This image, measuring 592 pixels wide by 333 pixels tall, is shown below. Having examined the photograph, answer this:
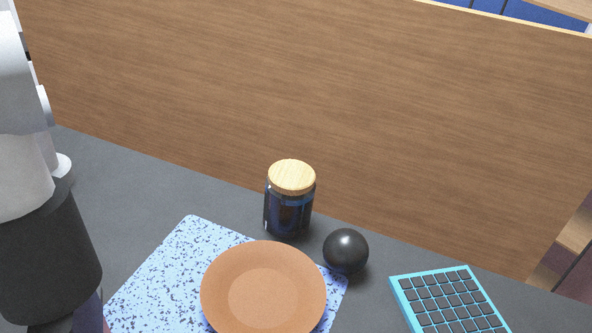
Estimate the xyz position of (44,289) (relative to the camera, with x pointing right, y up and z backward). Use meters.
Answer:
(-0.146, -0.072, -0.251)

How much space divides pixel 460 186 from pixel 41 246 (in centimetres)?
85.6

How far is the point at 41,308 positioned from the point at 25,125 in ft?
0.367

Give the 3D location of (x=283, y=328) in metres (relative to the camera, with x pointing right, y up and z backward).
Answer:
(-0.016, -0.205, -0.545)

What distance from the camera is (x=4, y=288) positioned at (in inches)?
9.60

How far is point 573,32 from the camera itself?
0.707m

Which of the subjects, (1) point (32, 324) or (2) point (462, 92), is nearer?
(1) point (32, 324)

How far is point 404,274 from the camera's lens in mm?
625

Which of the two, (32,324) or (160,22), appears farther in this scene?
(160,22)

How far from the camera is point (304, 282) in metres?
0.600

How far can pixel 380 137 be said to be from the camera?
3.077ft

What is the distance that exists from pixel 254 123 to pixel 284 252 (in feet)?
1.580

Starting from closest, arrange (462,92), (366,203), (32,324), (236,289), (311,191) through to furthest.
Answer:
1. (32,324)
2. (236,289)
3. (311,191)
4. (462,92)
5. (366,203)

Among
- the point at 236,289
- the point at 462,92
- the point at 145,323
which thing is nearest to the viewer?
the point at 145,323

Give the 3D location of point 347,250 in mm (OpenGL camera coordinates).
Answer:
(70, -115, -588)

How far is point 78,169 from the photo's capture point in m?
0.747

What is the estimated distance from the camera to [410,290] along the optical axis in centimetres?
59.9

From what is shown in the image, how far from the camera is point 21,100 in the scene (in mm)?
207

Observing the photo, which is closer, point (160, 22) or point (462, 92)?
point (462, 92)

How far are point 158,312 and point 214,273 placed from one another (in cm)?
8.5

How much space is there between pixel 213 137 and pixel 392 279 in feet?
2.160

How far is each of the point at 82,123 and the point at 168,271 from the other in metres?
0.856

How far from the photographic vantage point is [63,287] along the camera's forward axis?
0.258 m
